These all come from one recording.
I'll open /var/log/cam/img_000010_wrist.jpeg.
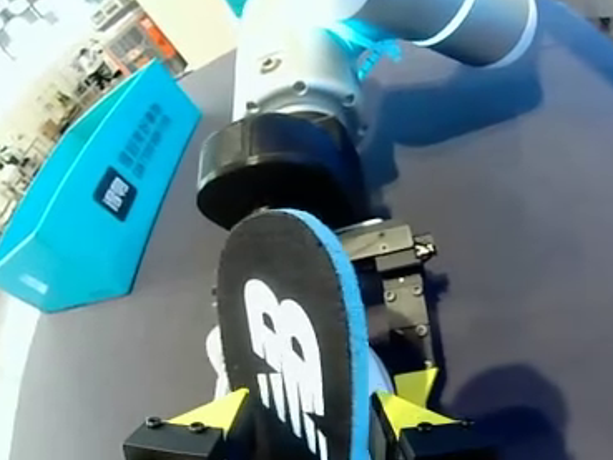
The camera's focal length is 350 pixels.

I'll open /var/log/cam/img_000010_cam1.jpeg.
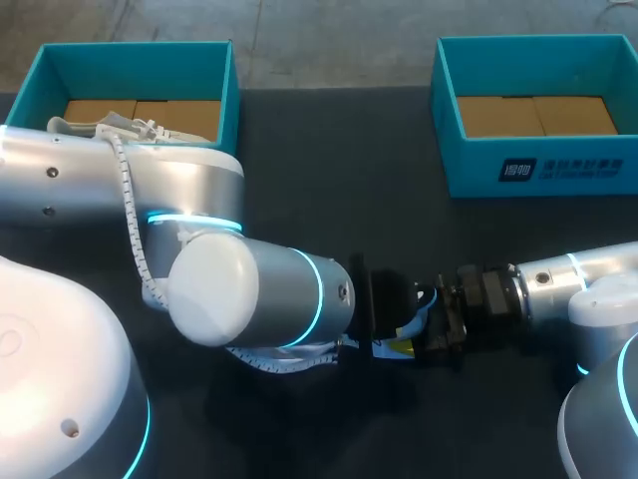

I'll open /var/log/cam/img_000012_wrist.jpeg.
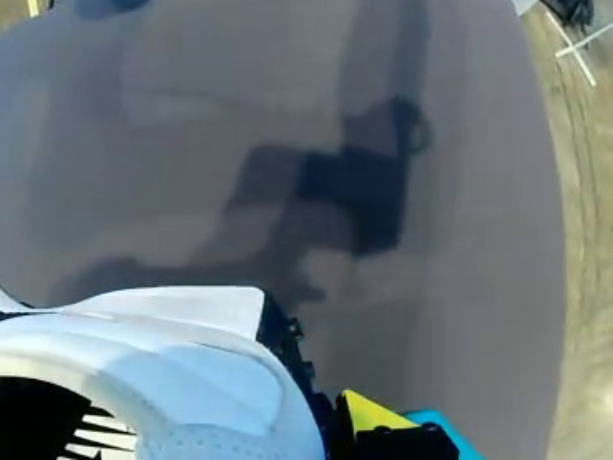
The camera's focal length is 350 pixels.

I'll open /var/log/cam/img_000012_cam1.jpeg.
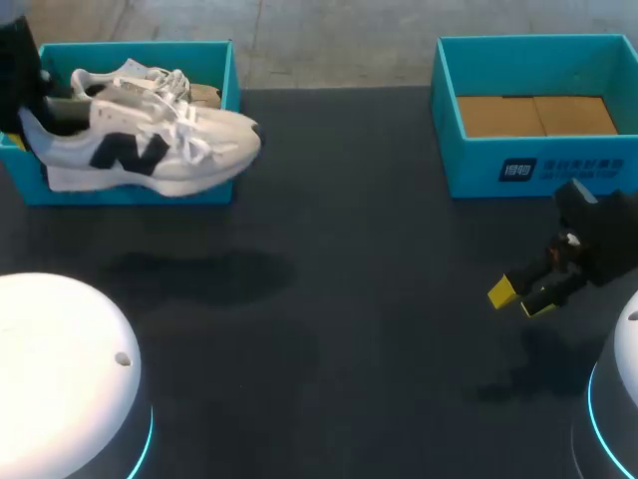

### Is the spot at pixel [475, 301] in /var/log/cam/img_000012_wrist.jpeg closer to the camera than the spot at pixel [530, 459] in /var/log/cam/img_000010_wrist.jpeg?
no

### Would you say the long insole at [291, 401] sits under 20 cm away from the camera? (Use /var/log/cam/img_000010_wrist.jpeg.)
yes

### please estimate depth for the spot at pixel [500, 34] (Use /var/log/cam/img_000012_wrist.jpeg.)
about 42.5 cm

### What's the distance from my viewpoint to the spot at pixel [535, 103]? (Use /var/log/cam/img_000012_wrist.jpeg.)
about 42.2 cm

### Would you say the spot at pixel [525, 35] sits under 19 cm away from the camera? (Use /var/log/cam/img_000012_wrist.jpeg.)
no

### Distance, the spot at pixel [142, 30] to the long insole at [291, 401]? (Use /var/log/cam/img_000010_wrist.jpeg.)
about 435.3 cm

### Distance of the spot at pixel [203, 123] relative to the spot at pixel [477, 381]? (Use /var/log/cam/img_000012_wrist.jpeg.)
about 47.1 cm

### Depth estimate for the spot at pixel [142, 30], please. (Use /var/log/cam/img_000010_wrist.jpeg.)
about 323.8 cm

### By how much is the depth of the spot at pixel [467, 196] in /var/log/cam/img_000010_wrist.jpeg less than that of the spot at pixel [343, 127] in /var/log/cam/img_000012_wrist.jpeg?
15.0 cm

